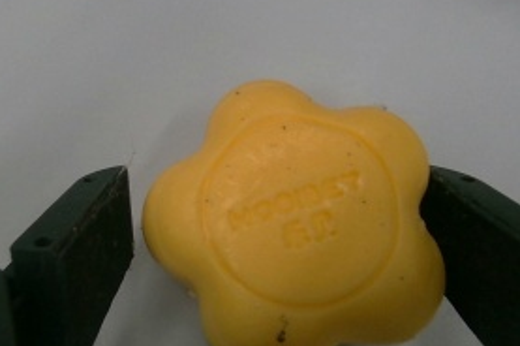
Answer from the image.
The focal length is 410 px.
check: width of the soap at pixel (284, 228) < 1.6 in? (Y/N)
N.
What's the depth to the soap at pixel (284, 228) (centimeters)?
7.9 cm.
